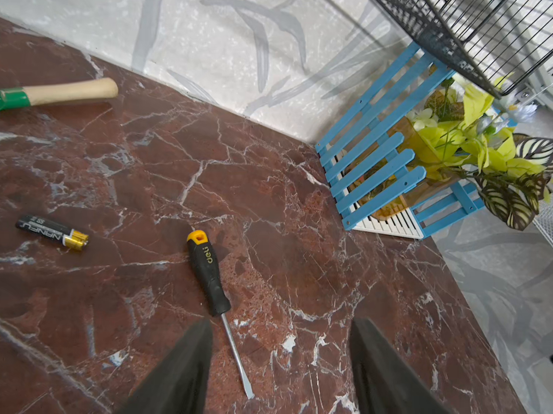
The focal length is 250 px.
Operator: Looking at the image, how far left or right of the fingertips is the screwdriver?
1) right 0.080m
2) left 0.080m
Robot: 2)
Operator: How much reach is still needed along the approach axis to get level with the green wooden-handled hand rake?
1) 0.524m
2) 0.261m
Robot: 2)
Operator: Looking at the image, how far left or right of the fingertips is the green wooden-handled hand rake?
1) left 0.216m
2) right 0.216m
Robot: 1)
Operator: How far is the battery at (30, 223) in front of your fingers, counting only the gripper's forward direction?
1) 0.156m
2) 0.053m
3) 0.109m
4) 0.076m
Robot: 3)
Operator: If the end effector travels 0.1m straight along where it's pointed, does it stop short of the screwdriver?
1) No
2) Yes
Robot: 2)
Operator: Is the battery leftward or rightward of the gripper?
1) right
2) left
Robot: 2)
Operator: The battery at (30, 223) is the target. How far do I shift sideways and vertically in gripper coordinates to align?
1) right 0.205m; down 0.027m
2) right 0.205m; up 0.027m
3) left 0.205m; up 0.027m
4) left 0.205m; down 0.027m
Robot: 4)
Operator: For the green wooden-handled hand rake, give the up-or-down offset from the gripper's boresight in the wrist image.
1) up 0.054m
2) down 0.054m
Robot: 1)
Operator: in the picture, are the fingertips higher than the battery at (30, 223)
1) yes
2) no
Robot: 2)
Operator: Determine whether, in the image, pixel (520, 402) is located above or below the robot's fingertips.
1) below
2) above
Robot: 1)
